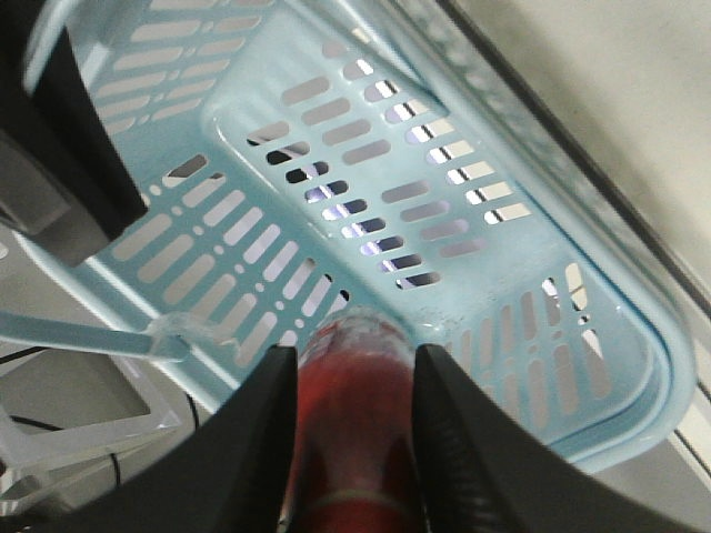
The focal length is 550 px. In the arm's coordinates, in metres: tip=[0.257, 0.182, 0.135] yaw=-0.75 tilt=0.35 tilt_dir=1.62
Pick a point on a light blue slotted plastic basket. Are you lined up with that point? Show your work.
Light blue slotted plastic basket: pixel (322, 171)
Where the gripper would land: (354, 386)
Offset right in the picture ≈ -0.082 m
Offset up in the picture ≈ 0.050 m
Picture right, in the arm's axes = (cos(yaw), sin(yaw)) = (cos(-0.75), sin(-0.75)) = (0.732, -0.682)
Picture up, in the arm's axes = (-sin(yaw), cos(yaw)) = (0.682, 0.732)
Move = offset right × picture right + offset up × picture up = -0.082 × (0.732, -0.682) + 0.050 × (0.682, 0.732) = (-0.026, 0.093) m
New position = tip + move = (0.257, 0.182) + (-0.026, 0.093) = (0.231, 0.275) m
Length of the move = √((-0.026)² + 0.093²) = 0.097 m
Lined up (within 0.02 m)? 0.097 ≥ 0.02, so no
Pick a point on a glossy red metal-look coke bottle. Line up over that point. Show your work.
Glossy red metal-look coke bottle: pixel (353, 478)
Where the gripper would land: (354, 386)
Offset right in the picture ≈ 0.006 m
Offset up in the picture ≈ -0.007 m
Picture right, in the arm's axes = (cos(yaw), sin(yaw)) = (cos(-0.75), sin(-0.75)) = (0.732, -0.682)
Picture up, in the arm's axes = (-sin(yaw), cos(yaw)) = (0.682, 0.732)
Move = offset right × picture right + offset up × picture up = 0.006 × (0.732, -0.682) + (-0.007) × (0.682, 0.732) = (0.000, -0.009) m
New position = tip + move = (0.257, 0.182) + (0.000, -0.009) = (0.257, 0.173) m
Length of the move = √(0.000² + (-0.009)²) = 0.009 m
Lined up before moving (within 0.02 m)? 0.009 < 0.02, so yes
